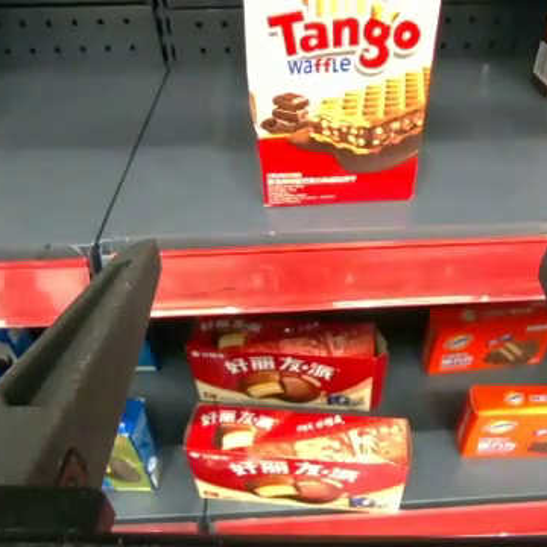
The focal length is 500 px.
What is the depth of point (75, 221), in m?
0.309
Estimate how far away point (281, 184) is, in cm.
30.3
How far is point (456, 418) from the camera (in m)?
0.643
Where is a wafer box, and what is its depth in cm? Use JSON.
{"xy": [336, 91], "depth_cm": 26.7}
